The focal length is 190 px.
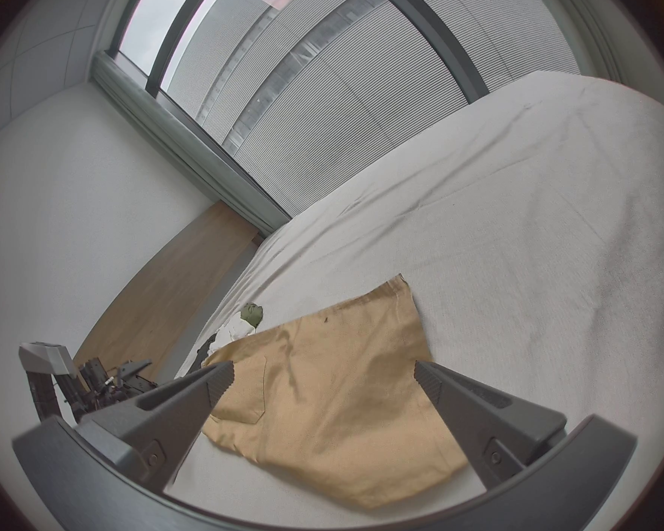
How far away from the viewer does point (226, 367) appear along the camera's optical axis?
0.082 meters

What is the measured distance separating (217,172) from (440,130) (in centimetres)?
125.9

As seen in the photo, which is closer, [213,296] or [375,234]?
[375,234]

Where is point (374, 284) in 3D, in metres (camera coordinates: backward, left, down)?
(-0.302, -0.066, 0.029)

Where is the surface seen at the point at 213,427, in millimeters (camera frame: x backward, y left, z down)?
(-261, 219, 304)

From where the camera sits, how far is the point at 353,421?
5.49 inches

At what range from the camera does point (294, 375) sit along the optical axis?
0.237 m

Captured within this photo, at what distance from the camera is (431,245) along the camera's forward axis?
0.887 feet

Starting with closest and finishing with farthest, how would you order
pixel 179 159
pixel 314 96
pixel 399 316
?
pixel 399 316 < pixel 314 96 < pixel 179 159

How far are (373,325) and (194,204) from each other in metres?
1.475

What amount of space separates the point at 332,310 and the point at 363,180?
627 millimetres

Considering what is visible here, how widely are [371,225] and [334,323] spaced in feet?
0.821

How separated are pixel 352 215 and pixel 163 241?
113.5 cm

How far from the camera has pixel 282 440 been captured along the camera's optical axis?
0.548 ft

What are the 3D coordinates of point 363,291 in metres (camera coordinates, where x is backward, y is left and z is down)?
(-0.307, -0.051, 0.041)

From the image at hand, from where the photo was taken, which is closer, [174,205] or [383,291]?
[383,291]

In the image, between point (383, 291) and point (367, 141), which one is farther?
point (367, 141)

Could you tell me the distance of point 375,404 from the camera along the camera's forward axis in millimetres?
147

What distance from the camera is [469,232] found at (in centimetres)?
23.2

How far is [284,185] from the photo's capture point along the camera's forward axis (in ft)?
4.084

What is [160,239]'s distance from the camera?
91.9cm

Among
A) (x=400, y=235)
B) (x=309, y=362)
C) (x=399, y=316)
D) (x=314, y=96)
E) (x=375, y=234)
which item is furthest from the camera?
(x=314, y=96)

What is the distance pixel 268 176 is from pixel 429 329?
4.413 feet
